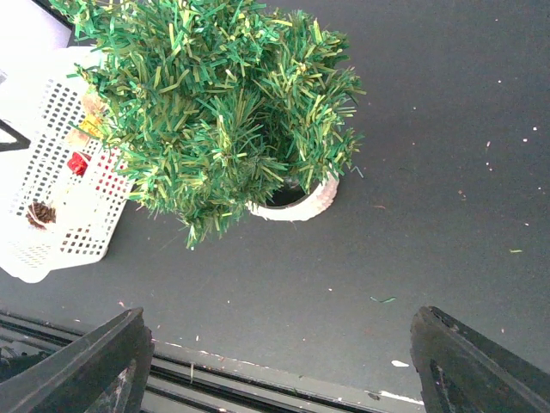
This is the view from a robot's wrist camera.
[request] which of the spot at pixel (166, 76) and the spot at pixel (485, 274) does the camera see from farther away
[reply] That's the spot at pixel (485, 274).
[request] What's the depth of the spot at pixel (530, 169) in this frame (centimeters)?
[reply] 31.4 centimetres.
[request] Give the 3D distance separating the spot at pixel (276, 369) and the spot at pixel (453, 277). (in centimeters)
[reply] Close to 20.9 centimetres.
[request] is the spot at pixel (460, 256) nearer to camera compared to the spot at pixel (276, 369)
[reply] Yes
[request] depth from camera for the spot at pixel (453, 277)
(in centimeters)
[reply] 31.9 centimetres or so.
